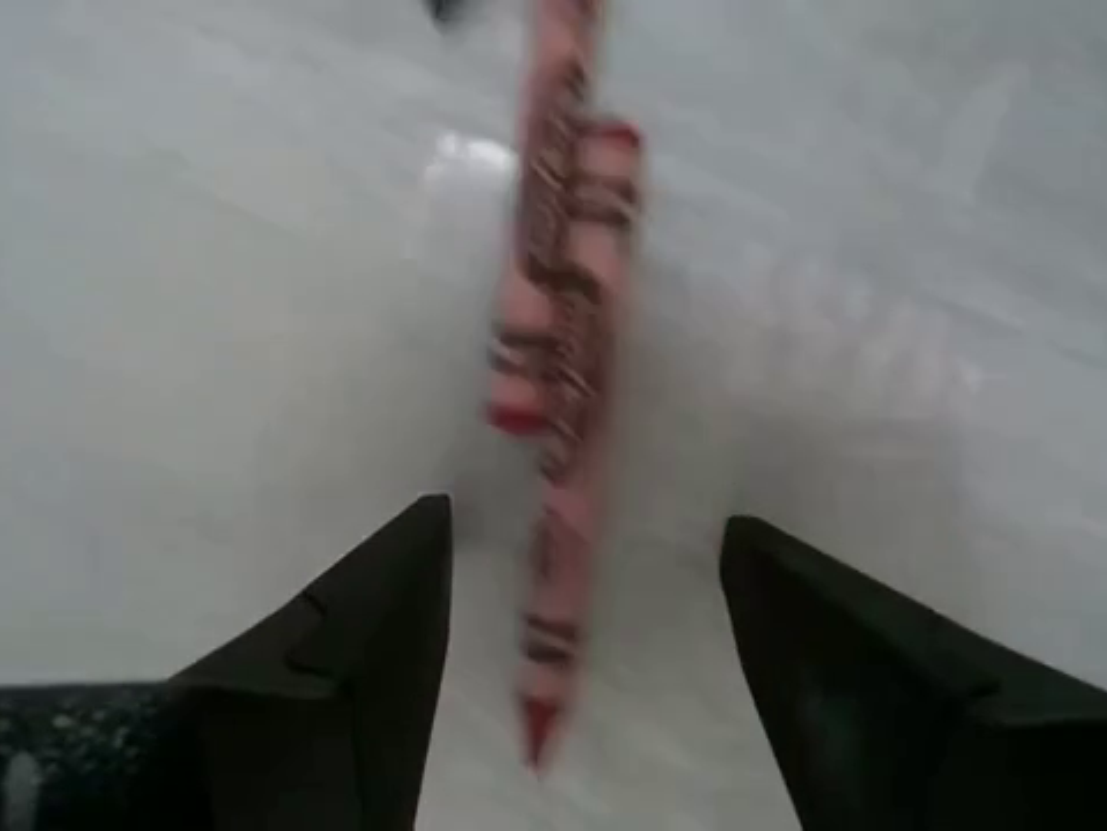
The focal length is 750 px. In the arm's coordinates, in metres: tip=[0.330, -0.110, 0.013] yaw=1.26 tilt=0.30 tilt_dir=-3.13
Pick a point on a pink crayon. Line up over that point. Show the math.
Pink crayon: pixel (607, 165)
Going straight down, the gripper lands at: (607, 542)
Error right in the picture ≈ 0.000 m
Error up in the picture ≈ 0.052 m
Picture right, in the arm's axes = (cos(yaw), sin(yaw)) = (cos(1.26), sin(1.26)) = (0.306, 0.952)
Picture up, in the arm's axes = (-sin(yaw), cos(yaw)) = (-0.952, 0.306)
Move = error right × picture right + error up × picture up = 0.000 × (0.306, 0.952) + 0.052 × (-0.952, 0.306) = (-0.050, 0.016) m
Goal = tip + move = (0.330, -0.110) + (-0.050, 0.016) = (0.280, -0.094) m
Length of the move = √((-0.050)² + 0.016²) = 0.052 m
Lined up before moving (within 0.02 m)? 0.052 ≥ 0.02, so no
